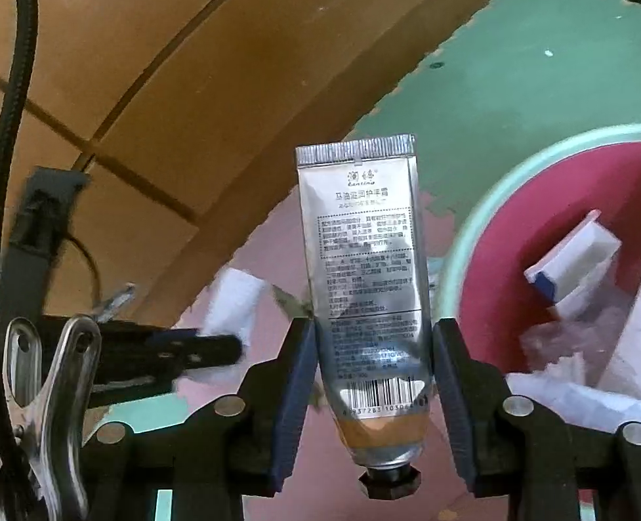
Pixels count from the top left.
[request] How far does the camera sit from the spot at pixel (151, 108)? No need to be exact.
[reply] 18 in
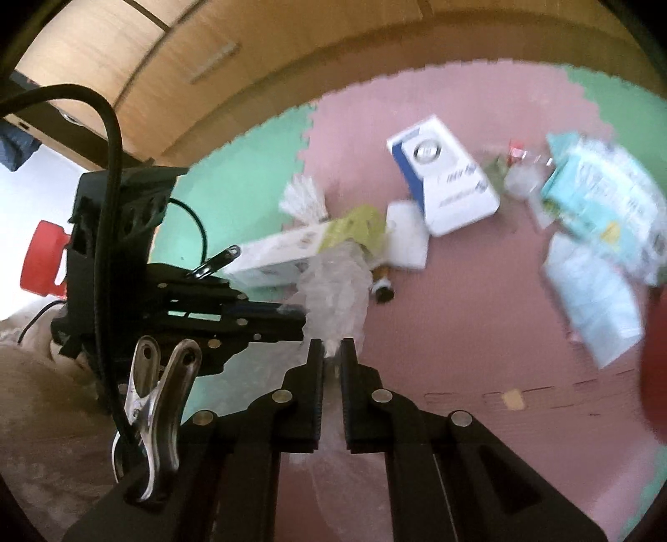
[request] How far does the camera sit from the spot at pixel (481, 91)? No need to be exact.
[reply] 11 in
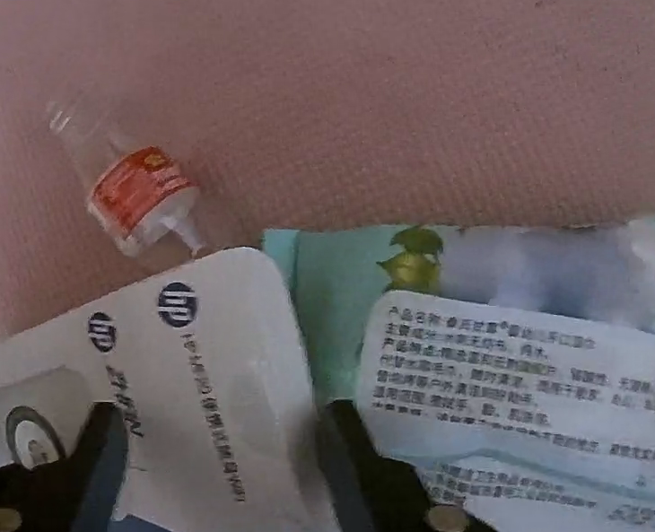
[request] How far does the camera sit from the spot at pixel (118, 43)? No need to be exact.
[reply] 7 in
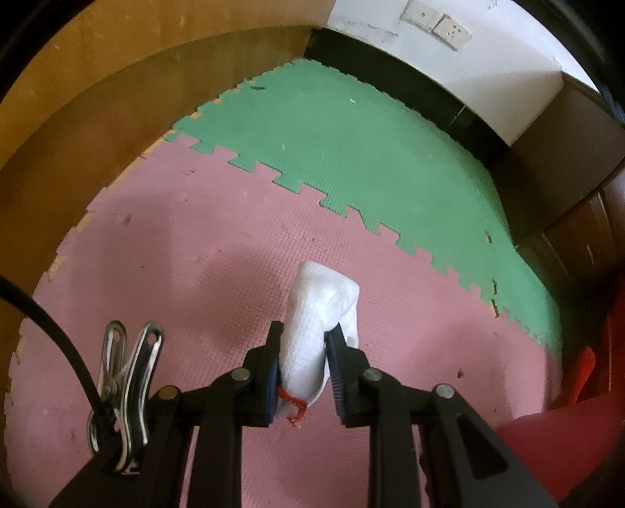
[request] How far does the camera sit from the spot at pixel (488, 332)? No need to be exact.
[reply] 10 in
